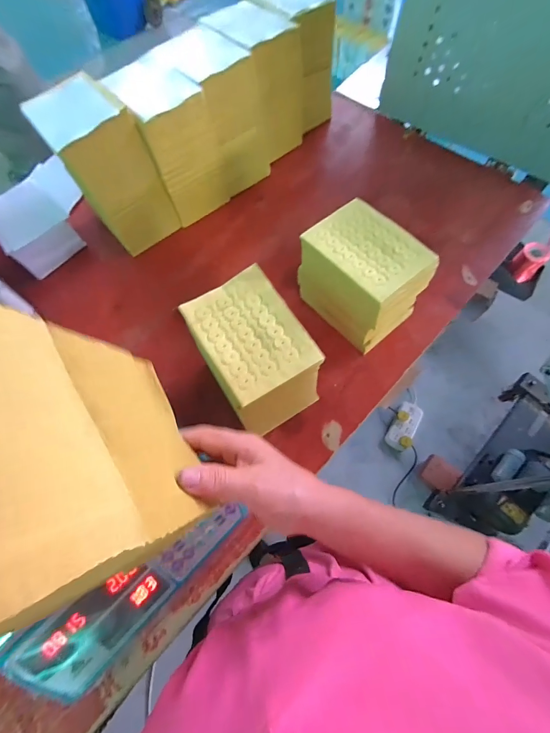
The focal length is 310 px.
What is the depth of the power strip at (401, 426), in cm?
135.0
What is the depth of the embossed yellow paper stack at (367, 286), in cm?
50.3
